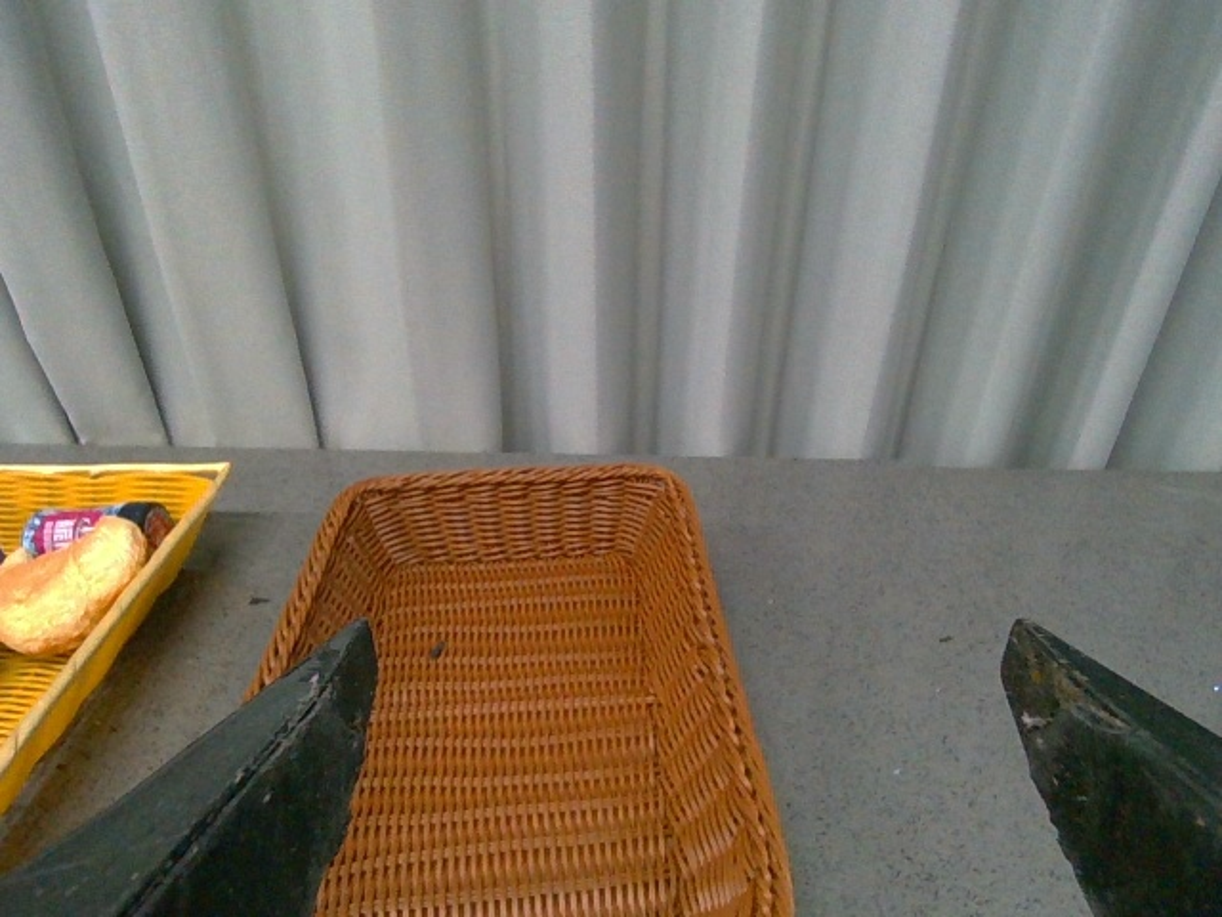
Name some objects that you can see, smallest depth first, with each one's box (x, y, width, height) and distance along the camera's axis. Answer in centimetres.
yellow plastic basket: [0, 462, 229, 350], 37.9 cm
brown wicker basket: [250, 466, 544, 449], 42.0 cm
bread roll: [0, 518, 147, 137], 44.9 cm
gray curtain: [0, 0, 1222, 468], 62.2 cm

